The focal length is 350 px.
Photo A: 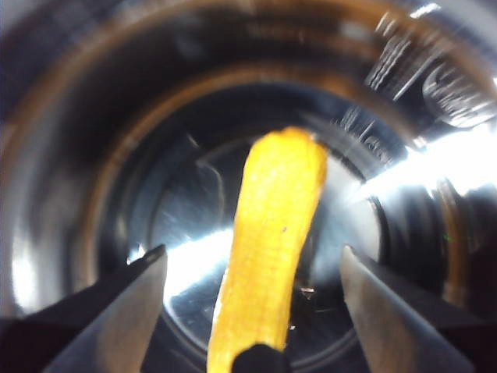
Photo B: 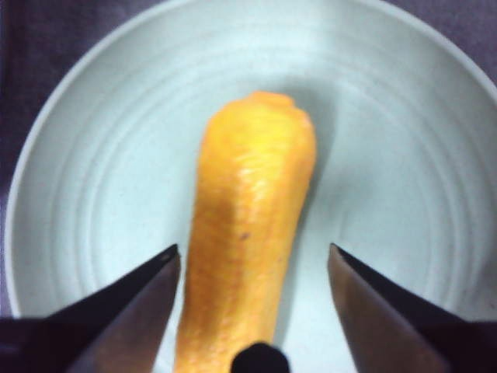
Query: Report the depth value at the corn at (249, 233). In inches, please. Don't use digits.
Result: five inches
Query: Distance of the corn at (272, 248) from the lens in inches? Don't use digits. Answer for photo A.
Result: six inches
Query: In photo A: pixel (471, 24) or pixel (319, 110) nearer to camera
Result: pixel (471, 24)
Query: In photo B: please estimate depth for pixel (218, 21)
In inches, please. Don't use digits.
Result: five inches
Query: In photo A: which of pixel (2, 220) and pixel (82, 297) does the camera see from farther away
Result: pixel (2, 220)
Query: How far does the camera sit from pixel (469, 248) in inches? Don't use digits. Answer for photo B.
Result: five inches
